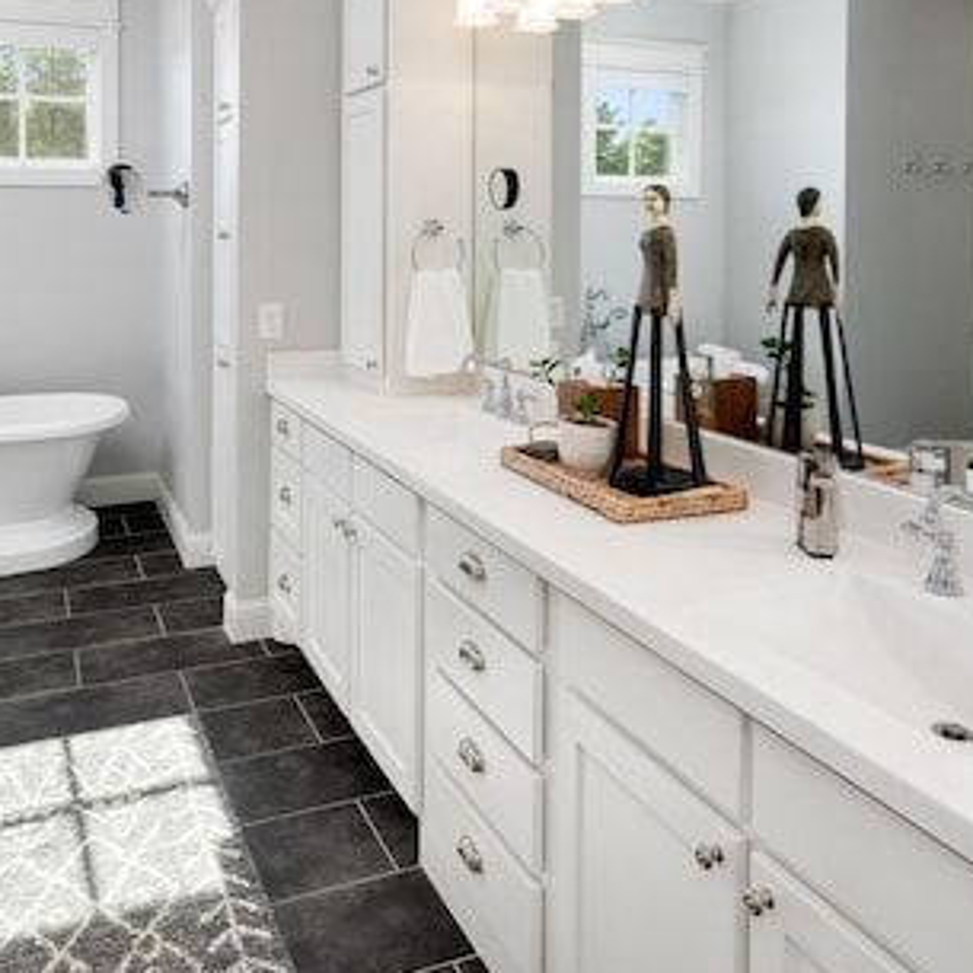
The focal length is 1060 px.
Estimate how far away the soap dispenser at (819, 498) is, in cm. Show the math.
Edge pixels: (819, 451), (818, 559)
Real size ≈ 16.6 cm
Size in pixels = sqrt((819 - 818)^2 + (559 - 451)^2) = 108 px
Distance from the camera = focal length * real size / size in pixels = 1060 * 16.6 / 108 = 162.9 cm
